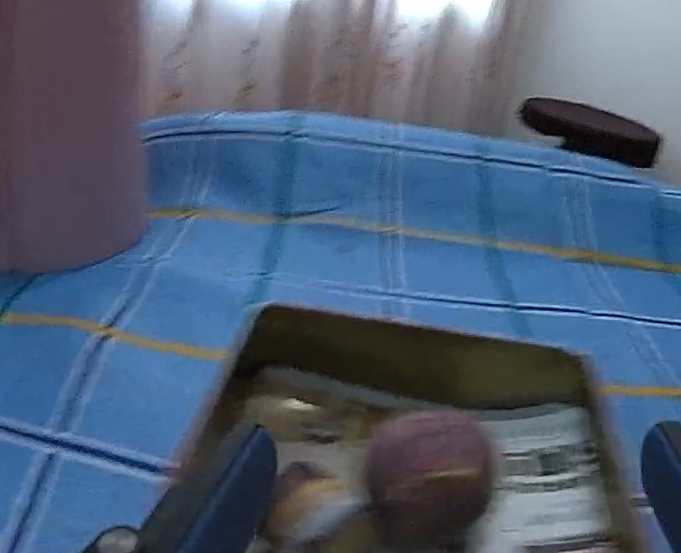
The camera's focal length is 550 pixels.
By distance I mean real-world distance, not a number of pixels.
est. distance the point at (269, 339) to the point at (283, 343)	0.7 cm
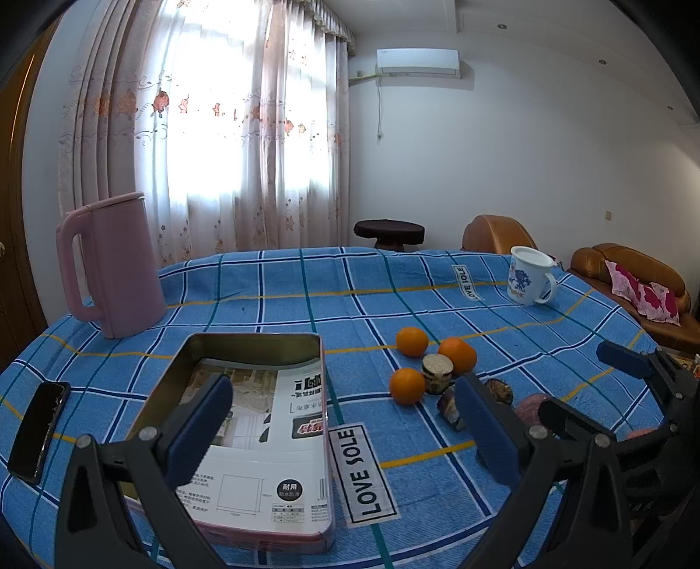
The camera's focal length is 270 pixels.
est. distance the point at (355, 432) to the point at (501, 328)	28.6 cm
